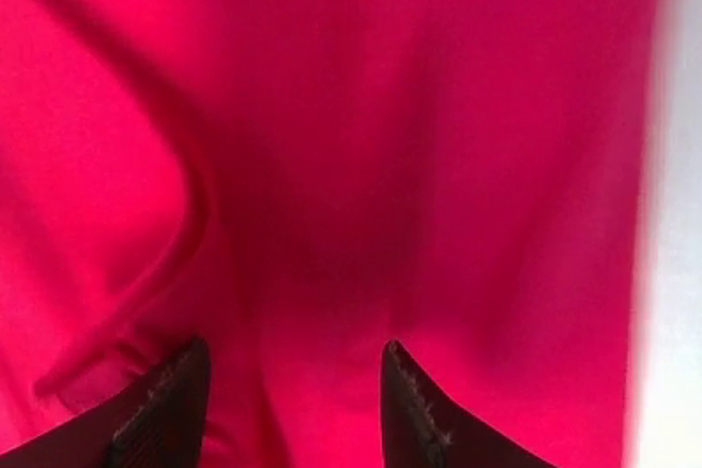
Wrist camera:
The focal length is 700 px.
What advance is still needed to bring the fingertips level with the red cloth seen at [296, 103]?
About 35 millimeters
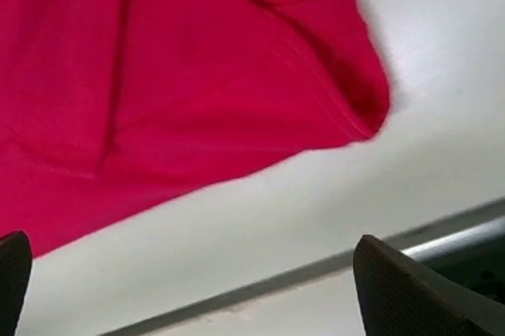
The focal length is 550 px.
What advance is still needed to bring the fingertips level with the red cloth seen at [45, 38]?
About 163 millimeters
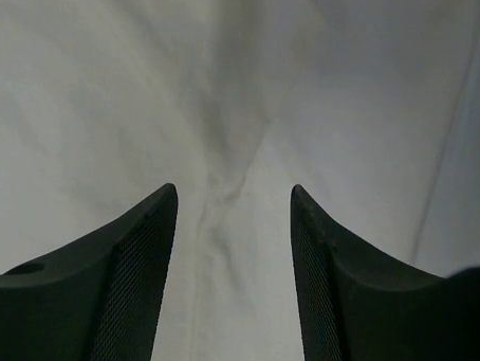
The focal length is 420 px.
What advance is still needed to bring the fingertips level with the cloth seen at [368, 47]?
About 68 millimeters
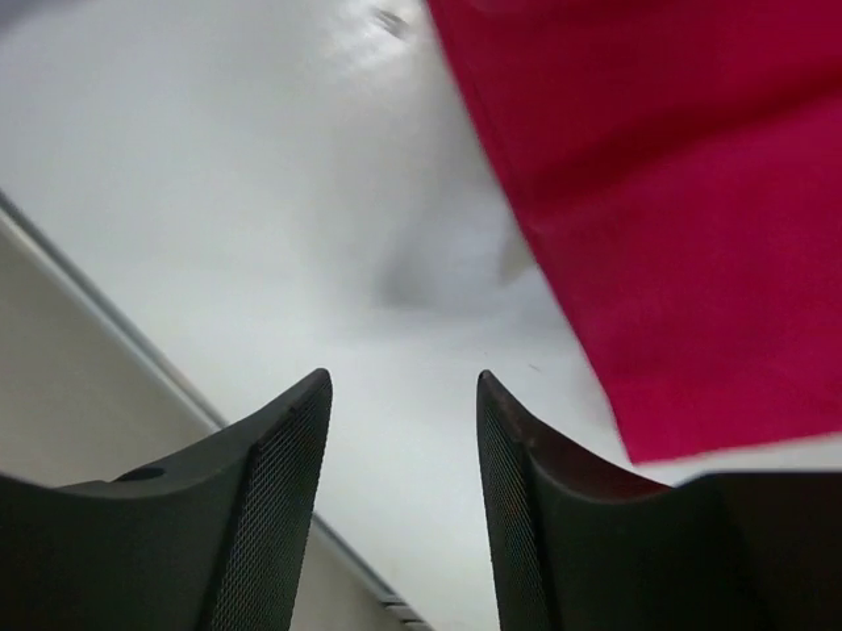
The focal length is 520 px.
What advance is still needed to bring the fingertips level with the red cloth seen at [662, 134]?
About 30 millimeters
